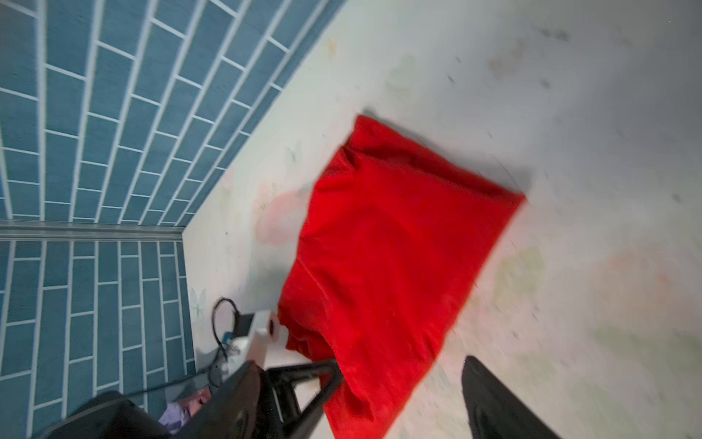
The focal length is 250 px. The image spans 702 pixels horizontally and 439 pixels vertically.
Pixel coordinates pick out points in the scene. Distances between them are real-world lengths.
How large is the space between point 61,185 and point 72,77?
267 millimetres

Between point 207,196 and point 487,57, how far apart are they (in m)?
0.667

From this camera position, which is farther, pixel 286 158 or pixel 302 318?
pixel 286 158

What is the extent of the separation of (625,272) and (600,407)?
0.085 m

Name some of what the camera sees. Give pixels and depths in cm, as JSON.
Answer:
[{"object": "red cloth", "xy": [387, 246], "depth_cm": 25.8}]

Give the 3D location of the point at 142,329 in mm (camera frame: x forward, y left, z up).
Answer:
(596, 515, -233)

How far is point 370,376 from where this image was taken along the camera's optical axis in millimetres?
246

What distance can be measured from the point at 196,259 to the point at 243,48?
485 millimetres

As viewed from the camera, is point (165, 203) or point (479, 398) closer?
point (479, 398)

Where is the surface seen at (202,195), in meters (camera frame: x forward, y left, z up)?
(0.637, 0.393, 0.074)

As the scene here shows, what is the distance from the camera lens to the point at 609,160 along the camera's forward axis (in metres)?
0.166

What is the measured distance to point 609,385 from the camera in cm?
16.0

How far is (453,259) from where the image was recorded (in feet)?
0.716

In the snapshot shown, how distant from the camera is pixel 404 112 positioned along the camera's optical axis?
0.267 metres

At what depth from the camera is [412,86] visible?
10.33 inches

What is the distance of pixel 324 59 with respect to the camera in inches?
13.98

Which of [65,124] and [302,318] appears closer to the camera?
[302,318]

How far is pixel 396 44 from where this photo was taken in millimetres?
279
